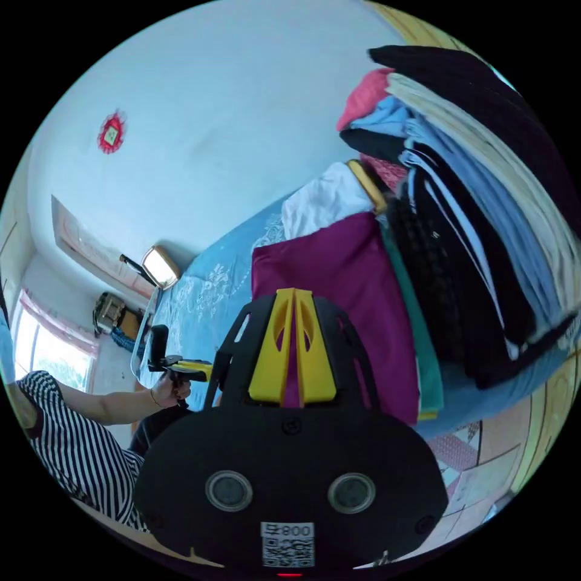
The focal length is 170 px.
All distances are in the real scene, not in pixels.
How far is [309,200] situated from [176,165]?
80.3 centimetres

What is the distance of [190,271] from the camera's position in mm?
1134

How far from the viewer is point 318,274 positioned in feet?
0.939

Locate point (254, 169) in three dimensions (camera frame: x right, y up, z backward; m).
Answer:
(-0.195, 0.646, -0.714)

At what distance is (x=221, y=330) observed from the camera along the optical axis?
595 mm

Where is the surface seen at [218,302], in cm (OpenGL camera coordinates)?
(-32.5, -3.2, -69.8)

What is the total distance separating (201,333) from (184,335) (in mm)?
186

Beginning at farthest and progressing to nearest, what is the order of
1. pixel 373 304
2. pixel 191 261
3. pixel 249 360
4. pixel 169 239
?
pixel 191 261 > pixel 169 239 > pixel 373 304 > pixel 249 360

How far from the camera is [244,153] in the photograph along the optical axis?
638mm

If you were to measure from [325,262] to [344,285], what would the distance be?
5.6 cm

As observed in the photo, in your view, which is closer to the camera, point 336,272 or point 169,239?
point 336,272

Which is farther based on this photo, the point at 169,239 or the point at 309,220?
the point at 169,239

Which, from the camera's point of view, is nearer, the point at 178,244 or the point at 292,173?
the point at 292,173

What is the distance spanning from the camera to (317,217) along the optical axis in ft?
1.554

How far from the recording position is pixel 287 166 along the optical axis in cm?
70.8

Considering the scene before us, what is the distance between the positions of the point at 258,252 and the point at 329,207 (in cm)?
27.7

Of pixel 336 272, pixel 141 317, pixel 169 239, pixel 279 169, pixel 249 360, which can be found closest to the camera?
pixel 249 360

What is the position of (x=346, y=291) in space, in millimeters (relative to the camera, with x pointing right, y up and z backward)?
(82, 7, -250)

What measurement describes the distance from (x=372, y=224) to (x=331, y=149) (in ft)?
2.268

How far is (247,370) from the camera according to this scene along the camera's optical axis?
6.6 cm

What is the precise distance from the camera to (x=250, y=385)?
0.202ft

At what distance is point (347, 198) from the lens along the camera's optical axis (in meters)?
0.444

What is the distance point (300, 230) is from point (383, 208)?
250 mm
